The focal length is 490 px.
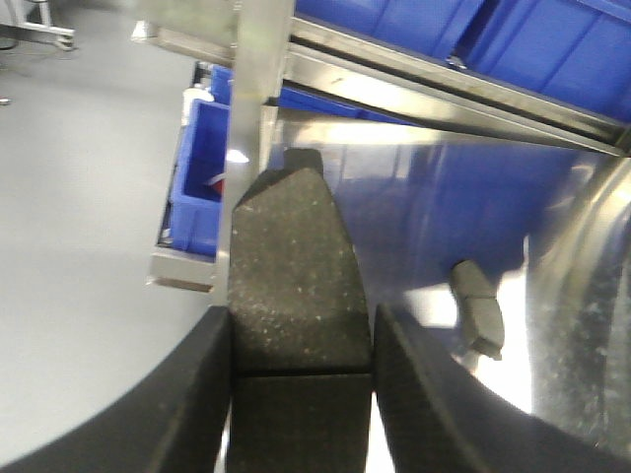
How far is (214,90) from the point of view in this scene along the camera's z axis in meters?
1.286

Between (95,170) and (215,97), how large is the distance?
2.049ft

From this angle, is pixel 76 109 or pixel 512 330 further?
pixel 76 109

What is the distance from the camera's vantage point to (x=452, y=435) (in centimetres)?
6.7

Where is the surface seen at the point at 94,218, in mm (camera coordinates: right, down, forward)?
(-651, 11, 1503)

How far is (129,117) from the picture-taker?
1.904 metres

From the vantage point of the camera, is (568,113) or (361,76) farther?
(568,113)

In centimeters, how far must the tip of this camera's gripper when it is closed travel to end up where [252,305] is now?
1.8

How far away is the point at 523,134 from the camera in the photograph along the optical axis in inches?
29.38

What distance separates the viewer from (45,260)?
1356 millimetres

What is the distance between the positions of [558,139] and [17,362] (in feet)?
4.004

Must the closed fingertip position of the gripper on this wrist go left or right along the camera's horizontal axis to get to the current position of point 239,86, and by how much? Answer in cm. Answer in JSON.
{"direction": "left", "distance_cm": 8.9}

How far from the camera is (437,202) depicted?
58.0cm

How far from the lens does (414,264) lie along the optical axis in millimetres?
494

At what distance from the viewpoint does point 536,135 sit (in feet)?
2.458

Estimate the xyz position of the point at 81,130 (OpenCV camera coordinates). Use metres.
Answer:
(-0.820, -0.309, 1.786)

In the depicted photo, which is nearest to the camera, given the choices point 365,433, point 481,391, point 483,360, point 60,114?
point 481,391

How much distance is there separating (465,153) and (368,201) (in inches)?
8.05

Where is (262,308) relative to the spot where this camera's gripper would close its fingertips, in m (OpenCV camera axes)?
(-0.010, -0.009, -0.010)

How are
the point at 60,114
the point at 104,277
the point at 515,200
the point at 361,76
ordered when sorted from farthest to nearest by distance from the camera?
the point at 60,114 → the point at 104,277 → the point at 361,76 → the point at 515,200

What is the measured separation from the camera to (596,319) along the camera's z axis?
49.4cm

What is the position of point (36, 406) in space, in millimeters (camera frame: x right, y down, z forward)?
(-593, 424, 1078)

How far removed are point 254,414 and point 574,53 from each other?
0.820 meters

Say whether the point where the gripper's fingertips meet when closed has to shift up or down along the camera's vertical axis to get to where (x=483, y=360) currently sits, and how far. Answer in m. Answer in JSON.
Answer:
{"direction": "down", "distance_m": 0.097}

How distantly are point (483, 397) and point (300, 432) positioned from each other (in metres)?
0.049

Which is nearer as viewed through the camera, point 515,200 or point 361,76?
point 515,200

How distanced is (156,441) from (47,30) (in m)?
2.473
